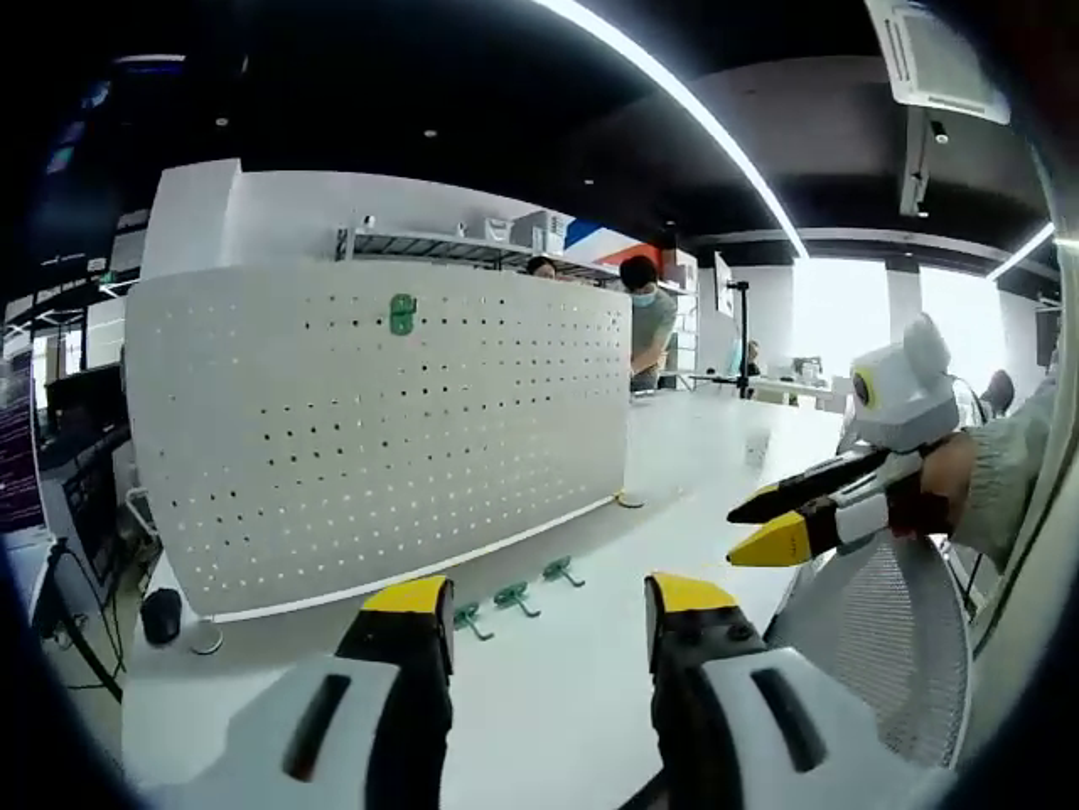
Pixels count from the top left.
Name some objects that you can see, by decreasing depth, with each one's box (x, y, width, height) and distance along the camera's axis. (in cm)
- metal shelf: [352, 231, 334, 64], 208.1 cm
- green hook: [543, 557, 42, 30], 41.9 cm
- green hook: [494, 582, 47, 36], 36.3 cm
- green hook: [389, 294, 27, 42], 34.2 cm
- green hook: [454, 602, 40, 39], 32.4 cm
- white pegboard: [126, 262, 505, 359], 29.7 cm

